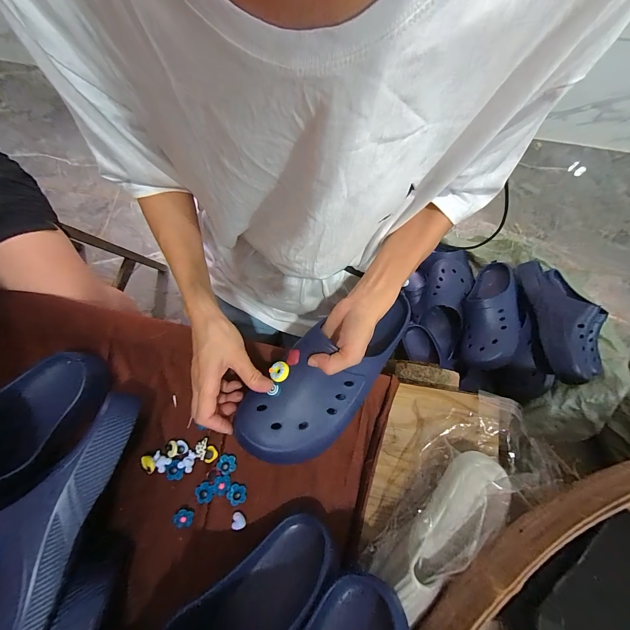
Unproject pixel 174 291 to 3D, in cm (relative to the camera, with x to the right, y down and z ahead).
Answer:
(-56.6, -9.4, 113.7)

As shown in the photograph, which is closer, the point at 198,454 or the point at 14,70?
the point at 198,454

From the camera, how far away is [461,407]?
0.41 meters

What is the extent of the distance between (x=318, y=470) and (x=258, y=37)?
43.7 centimetres

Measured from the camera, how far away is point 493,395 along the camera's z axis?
0.41m

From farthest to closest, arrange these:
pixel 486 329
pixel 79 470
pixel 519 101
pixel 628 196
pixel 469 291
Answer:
pixel 628 196, pixel 469 291, pixel 486 329, pixel 79 470, pixel 519 101

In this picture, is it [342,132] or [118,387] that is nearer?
[342,132]

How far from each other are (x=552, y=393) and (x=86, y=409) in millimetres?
1007

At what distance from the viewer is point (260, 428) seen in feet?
1.07

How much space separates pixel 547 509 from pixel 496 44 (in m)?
0.42

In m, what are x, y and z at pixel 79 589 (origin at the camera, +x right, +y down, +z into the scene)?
(-0.251, 0.293, 0.300)

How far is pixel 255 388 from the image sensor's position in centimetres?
32.5

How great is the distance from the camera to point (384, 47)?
0.15 metres

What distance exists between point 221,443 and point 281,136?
38.2 centimetres

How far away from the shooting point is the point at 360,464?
392 mm

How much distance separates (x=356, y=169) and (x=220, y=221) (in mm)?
172

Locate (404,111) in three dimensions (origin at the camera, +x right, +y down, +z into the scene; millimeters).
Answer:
(58, -131, 182)

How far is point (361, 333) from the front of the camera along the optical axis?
306 millimetres

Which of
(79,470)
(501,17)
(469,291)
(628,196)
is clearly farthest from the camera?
(628,196)

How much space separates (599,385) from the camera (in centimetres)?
73.2

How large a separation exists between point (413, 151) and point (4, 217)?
26.30 inches

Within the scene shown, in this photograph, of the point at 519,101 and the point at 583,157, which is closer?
the point at 519,101

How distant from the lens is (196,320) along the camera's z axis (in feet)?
1.04
